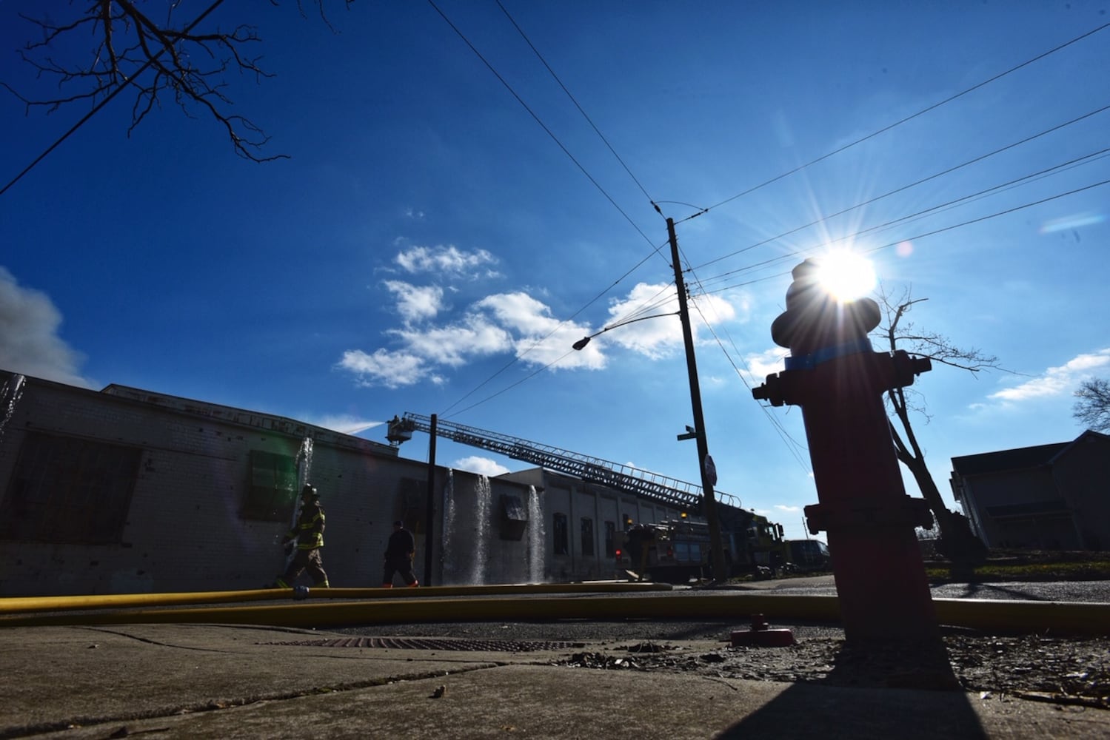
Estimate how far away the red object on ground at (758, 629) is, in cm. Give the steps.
Opposite edges: (730, 634), (794, 634)
Physical span ≈ 31.6 cm
Span in the image = 794 - 730 = 64 px
Focal length ≈ 540 px
Distance from the camera = focal length · physical span / span in the image = 540 · 31.6 / 64 = 266.6 cm
